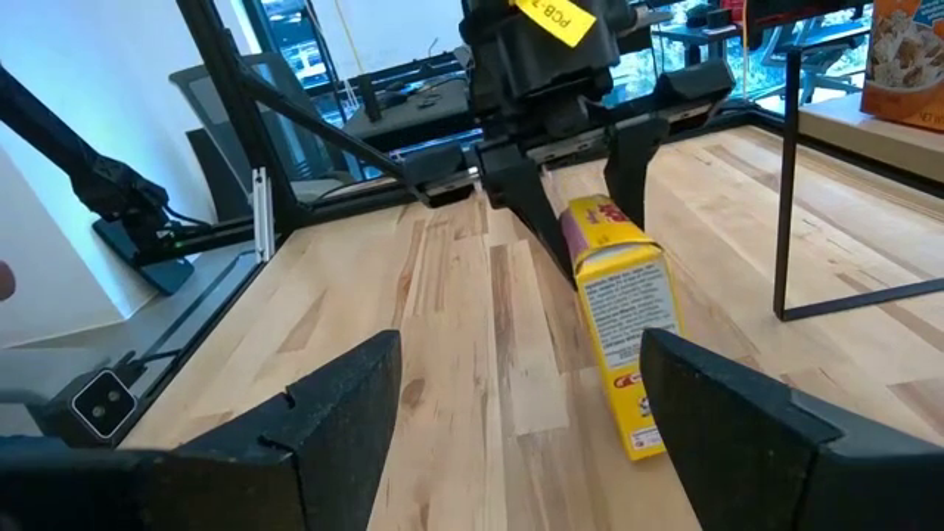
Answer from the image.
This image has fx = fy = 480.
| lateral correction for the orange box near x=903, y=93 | Right |
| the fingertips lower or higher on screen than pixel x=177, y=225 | Lower |
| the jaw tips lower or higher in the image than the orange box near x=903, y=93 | Lower |
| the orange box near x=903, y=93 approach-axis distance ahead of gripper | 12.8cm |
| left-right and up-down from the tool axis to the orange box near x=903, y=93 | Right: 17.6cm; up: 5.3cm |
